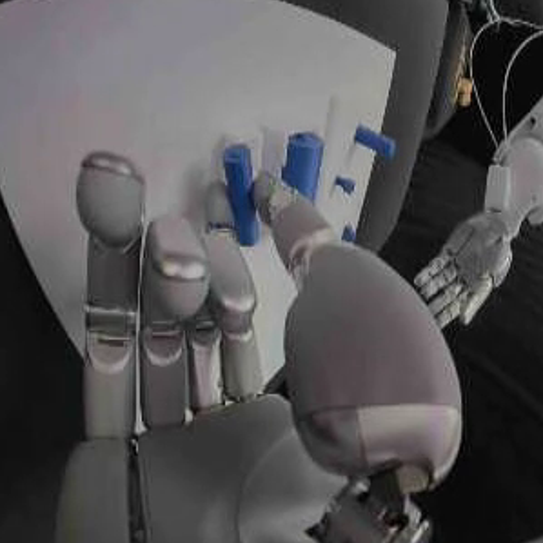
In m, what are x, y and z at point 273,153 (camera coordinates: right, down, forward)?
(0.002, -0.071, 0.174)

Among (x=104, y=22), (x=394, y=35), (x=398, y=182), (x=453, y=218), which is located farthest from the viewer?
(x=453, y=218)

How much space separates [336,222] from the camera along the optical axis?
316 mm

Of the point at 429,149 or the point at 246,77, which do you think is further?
the point at 429,149

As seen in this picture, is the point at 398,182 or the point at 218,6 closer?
the point at 218,6

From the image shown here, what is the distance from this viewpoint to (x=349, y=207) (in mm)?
336

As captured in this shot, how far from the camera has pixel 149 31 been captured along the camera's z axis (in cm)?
8.0

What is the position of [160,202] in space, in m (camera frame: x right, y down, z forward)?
(-0.061, -0.030, 0.124)

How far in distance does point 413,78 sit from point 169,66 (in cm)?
46.6

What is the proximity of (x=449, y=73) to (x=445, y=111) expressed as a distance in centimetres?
25.6

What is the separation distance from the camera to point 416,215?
1349mm

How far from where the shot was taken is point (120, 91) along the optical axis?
0.274ft

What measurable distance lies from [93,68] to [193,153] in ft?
0.21

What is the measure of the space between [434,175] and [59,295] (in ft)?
7.39

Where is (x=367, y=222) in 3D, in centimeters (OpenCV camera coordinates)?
(19.6, -7.9, 46.8)

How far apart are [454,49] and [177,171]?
59.61 inches

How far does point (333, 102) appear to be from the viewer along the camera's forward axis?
20.0 cm

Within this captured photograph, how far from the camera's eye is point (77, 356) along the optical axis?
114 millimetres

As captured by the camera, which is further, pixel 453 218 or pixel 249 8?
pixel 453 218

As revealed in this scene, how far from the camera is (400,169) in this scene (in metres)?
0.52

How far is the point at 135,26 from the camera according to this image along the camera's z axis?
0.243 ft

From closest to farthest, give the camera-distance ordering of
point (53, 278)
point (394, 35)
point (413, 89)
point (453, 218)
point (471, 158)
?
point (53, 278) < point (394, 35) < point (413, 89) < point (453, 218) < point (471, 158)

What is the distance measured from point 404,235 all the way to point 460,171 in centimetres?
129.1
